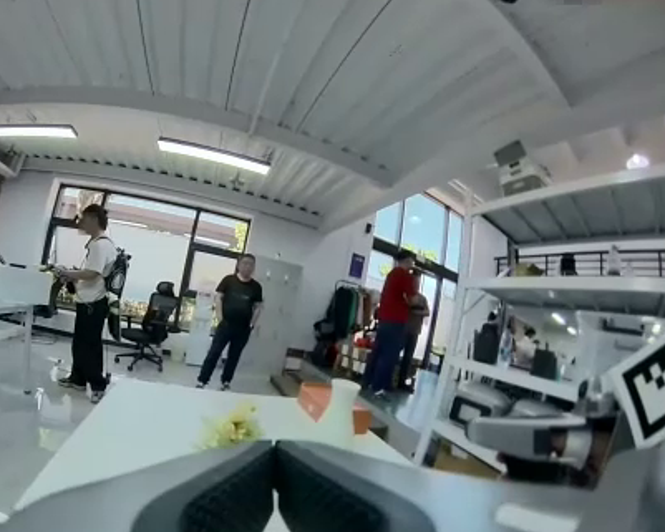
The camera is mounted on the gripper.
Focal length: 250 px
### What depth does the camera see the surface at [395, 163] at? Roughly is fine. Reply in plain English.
From the look of it, the surface at [395, 163] is 9 feet from the camera.

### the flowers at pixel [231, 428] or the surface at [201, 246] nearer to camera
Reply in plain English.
The nearer to the camera, of the flowers at pixel [231, 428] and the surface at [201, 246], is the flowers at pixel [231, 428].

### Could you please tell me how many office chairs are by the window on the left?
One office chair

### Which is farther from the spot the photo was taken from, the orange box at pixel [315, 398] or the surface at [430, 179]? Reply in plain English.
Between the orange box at pixel [315, 398] and the surface at [430, 179], the object deeper in the scene is the surface at [430, 179].

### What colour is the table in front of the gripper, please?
The table is white.

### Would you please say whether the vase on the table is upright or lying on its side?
The vase is standing upright.

